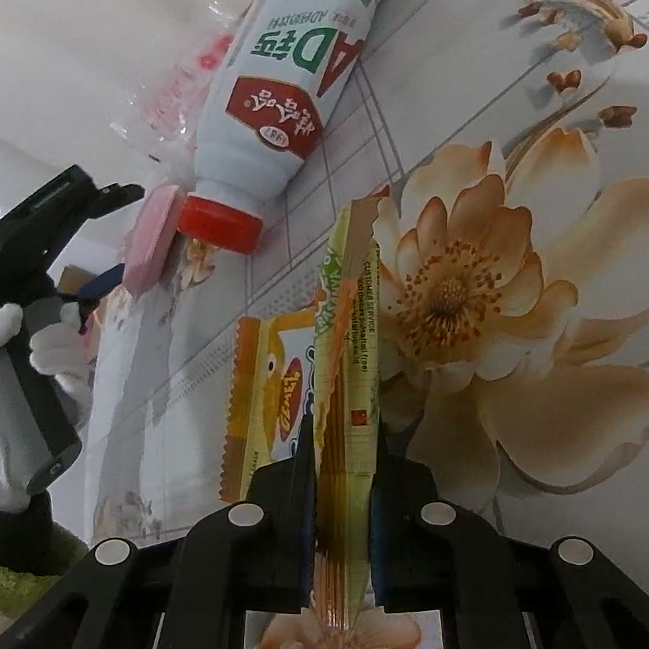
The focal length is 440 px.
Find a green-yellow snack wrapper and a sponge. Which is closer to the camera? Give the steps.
Green-yellow snack wrapper: pixel (348, 397), depth ≈ 10.4 cm
Sponge: pixel (154, 240), depth ≈ 31.2 cm
Comparison: 10.4 < 31.2
Answer: green-yellow snack wrapper
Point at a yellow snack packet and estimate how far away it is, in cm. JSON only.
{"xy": [268, 383], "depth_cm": 17.1}
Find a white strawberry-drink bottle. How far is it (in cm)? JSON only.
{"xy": [300, 75], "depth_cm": 18.6}
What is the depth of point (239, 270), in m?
0.238
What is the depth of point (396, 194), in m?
0.160
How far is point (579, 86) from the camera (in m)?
0.111
